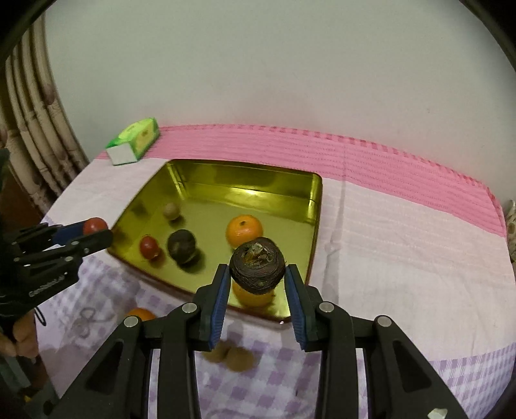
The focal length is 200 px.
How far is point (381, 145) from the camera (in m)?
0.348
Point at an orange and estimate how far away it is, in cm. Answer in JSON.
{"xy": [242, 228], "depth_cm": 20.8}
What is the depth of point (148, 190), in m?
0.257
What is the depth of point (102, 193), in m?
0.338
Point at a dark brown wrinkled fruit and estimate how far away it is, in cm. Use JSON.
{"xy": [257, 264], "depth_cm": 11.4}
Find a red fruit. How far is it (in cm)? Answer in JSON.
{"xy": [149, 248], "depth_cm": 21.3}
